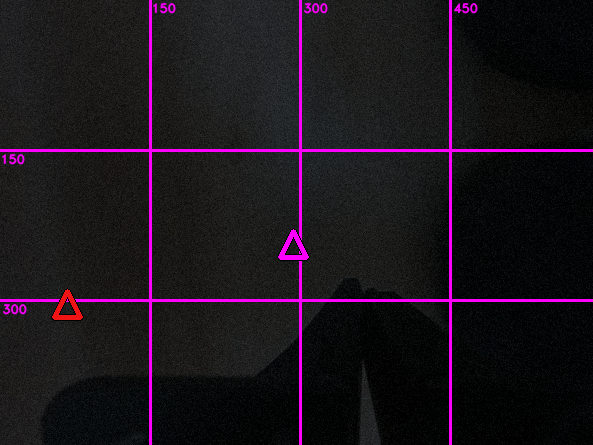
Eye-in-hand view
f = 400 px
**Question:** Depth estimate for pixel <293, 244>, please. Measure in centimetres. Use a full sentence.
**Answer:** In this image, the depth of pixel <293, 244> is roughly 12.8 cm.

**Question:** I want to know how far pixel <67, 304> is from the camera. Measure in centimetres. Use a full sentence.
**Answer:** Along the camera's viewing axis, pixel <67, 304> is 11.7 cm out.

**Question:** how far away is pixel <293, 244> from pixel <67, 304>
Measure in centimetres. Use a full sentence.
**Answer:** The Euclidean distance from pixel <67, 304> to pixel <293, 244> measures 6.7 cm.

